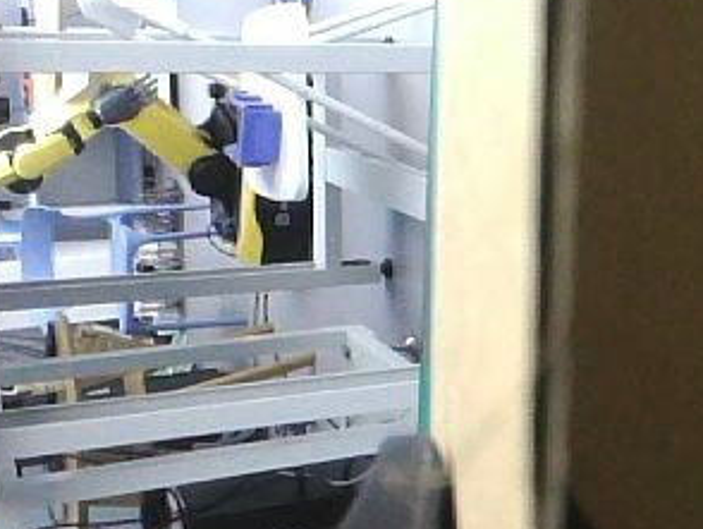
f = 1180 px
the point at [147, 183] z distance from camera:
517.3 cm
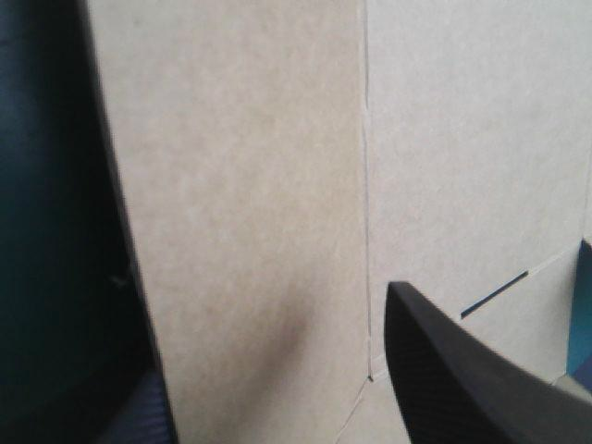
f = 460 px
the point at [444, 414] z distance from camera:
8.0 cm
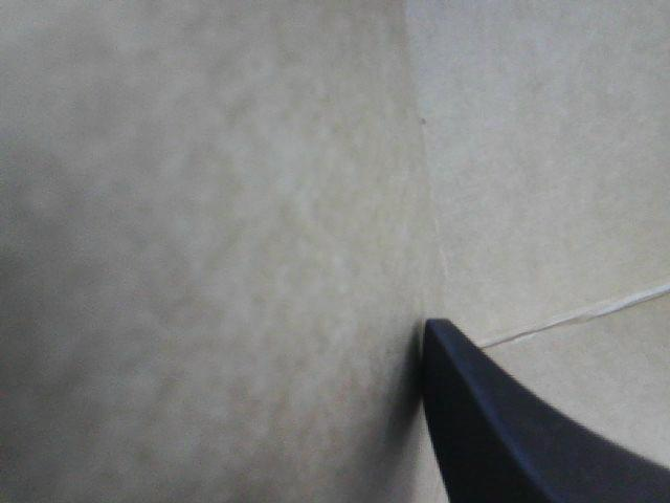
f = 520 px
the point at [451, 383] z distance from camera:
9.5 cm
